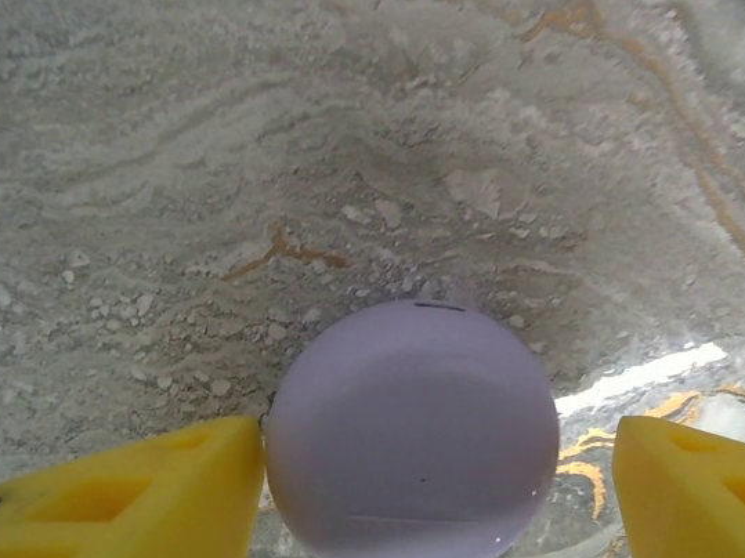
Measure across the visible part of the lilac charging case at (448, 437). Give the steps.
Real size ~ 4.6 cm
Endpoints: (266, 437), (559, 437)
Size in pixels = 559 - 266 = 293 px
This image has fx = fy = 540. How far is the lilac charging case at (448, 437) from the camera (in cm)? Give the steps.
Depth = focal length * real size / size in pixels = 540 * 4.6 / 293 = 8.5 cm
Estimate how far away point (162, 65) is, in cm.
8.5
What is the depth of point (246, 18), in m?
0.085
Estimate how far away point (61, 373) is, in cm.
9.3
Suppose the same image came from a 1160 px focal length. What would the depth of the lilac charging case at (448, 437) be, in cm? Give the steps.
Depth = focal length * real size / size in pixels = 1160 * 4.6 / 293 = 18.2 cm
